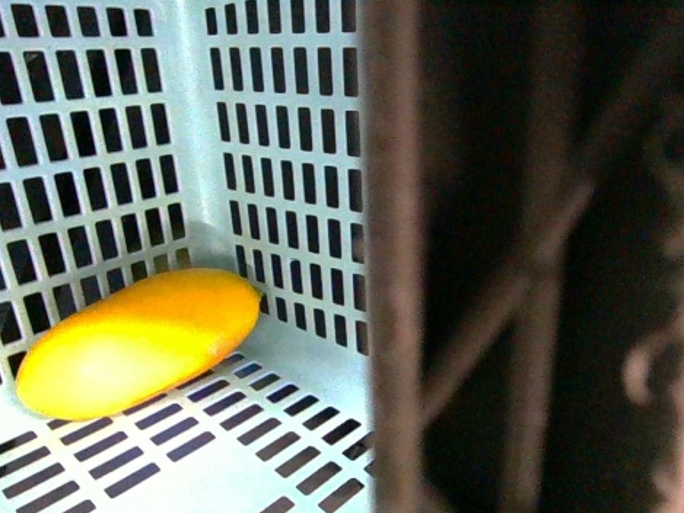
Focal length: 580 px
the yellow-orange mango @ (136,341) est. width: 5.3 centimetres
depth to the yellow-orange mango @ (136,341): 26.9 centimetres
